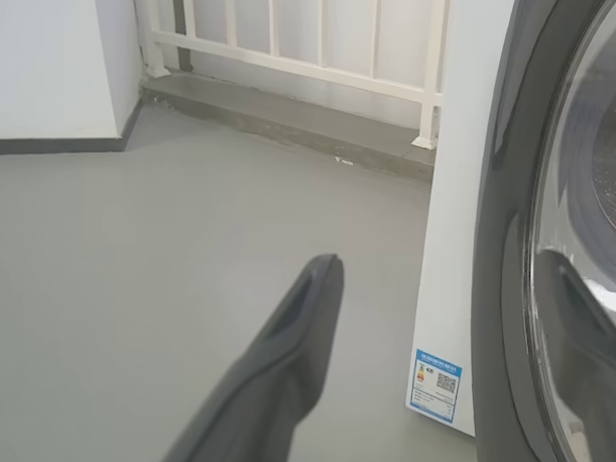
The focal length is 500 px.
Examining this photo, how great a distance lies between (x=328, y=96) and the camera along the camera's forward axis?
1.45m

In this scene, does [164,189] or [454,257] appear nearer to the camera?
[454,257]

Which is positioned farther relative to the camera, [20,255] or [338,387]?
[20,255]

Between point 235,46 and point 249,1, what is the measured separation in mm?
140

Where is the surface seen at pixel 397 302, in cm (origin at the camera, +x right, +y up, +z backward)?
(16.8, -13.6, -92.9)

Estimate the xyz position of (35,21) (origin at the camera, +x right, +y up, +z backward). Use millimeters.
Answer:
(-667, 523, -1357)

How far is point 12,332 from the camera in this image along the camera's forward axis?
0.93 meters

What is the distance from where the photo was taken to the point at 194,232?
3.826 ft

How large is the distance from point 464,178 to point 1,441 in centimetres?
67.3

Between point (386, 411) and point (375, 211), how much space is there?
0.56 meters

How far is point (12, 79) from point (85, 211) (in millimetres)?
459

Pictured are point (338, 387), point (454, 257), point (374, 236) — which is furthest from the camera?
point (374, 236)

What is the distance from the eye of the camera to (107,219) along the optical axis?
1232 mm

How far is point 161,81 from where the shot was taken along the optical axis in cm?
165.7

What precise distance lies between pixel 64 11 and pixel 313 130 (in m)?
0.67

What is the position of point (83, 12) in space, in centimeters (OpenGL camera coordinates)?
(-55.3, 54.7, -133.9)

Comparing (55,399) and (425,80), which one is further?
(425,80)

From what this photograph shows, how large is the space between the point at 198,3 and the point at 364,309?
1041 mm

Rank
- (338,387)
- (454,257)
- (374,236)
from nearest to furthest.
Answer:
(454,257) < (338,387) < (374,236)

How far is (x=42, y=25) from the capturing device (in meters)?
1.36

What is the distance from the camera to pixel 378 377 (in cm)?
78.9

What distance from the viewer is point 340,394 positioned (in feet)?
2.51

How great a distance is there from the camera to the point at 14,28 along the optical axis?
1.37 metres
